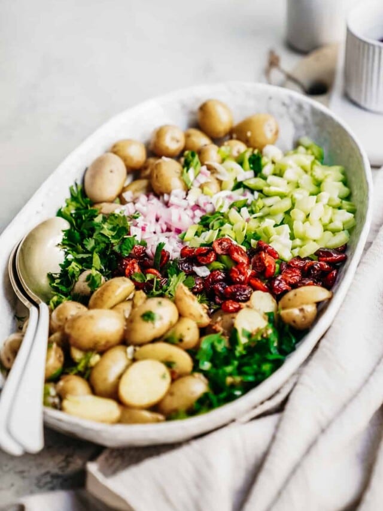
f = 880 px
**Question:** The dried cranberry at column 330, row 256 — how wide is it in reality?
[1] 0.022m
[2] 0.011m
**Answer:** [2] 0.011m

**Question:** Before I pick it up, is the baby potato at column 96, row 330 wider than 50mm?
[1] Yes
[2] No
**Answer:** [2] No

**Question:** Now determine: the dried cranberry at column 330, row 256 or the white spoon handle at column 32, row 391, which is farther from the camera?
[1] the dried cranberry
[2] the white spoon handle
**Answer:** [1] the dried cranberry

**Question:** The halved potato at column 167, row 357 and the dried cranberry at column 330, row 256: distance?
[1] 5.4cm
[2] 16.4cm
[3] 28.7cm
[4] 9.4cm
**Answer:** [2] 16.4cm

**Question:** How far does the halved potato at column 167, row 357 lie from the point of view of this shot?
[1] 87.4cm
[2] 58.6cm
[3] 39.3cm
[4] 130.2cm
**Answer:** [2] 58.6cm

